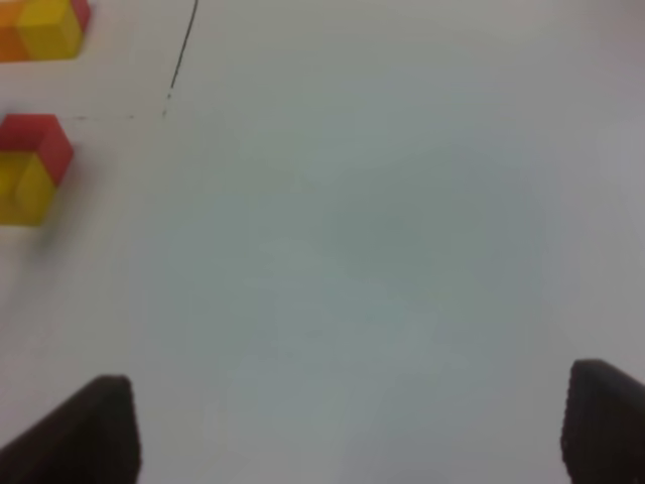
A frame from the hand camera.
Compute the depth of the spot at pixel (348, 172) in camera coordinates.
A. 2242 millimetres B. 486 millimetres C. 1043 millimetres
B
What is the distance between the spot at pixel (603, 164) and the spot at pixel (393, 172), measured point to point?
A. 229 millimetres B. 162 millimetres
B
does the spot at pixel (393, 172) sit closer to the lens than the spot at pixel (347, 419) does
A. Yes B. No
B
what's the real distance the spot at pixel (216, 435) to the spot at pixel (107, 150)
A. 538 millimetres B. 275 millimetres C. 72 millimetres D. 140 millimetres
B
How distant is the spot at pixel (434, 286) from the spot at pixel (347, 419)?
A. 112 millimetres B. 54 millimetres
A
